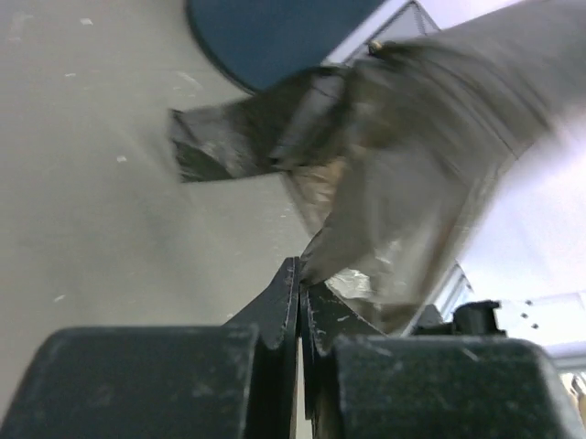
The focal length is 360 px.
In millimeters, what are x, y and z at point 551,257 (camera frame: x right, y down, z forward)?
(537, 79, 748)

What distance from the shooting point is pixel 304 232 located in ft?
1.790

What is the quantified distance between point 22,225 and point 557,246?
2.913ft

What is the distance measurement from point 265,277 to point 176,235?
5.02 inches

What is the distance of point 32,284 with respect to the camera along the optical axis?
0.294 m

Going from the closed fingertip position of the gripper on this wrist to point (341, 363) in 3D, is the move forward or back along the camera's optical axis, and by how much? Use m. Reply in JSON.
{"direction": "back", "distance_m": 0.116}

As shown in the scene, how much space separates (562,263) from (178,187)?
0.777 metres

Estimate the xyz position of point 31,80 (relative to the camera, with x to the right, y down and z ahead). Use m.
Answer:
(-0.269, -0.142, 0.357)

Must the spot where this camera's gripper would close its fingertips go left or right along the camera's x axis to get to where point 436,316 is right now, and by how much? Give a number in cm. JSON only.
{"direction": "right", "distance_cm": 26.7}

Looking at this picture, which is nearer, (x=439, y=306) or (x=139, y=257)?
(x=139, y=257)

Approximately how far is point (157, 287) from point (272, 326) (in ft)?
1.048

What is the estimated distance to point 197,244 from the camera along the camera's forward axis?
0.414 meters

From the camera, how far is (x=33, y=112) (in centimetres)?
34.7

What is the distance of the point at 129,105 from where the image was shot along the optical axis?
42.3 centimetres

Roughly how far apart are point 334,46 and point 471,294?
2.164 ft

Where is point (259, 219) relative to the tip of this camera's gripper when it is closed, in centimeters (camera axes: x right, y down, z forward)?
(-5.3, -1.9, 34.5)

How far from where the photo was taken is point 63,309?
0.302 m

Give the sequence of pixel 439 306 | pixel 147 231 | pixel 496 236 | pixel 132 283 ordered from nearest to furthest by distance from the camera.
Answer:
pixel 132 283 < pixel 147 231 < pixel 439 306 < pixel 496 236

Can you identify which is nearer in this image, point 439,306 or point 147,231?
point 147,231

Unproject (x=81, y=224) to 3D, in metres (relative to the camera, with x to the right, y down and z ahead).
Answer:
(-0.206, 0.004, 0.337)

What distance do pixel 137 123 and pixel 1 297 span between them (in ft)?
0.761

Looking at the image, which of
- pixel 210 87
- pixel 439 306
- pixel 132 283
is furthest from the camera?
pixel 439 306

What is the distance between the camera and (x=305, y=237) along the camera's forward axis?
544 millimetres

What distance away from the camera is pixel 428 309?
27.48 inches

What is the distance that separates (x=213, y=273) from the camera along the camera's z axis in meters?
0.414

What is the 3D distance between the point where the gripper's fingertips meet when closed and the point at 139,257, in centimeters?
27.0
